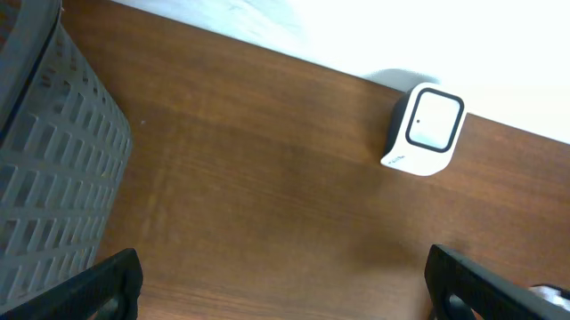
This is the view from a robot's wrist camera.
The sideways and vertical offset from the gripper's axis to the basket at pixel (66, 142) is 193 mm to the left and 24 mm down.
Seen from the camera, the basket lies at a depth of 252 mm.
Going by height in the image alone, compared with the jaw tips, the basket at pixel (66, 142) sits higher.
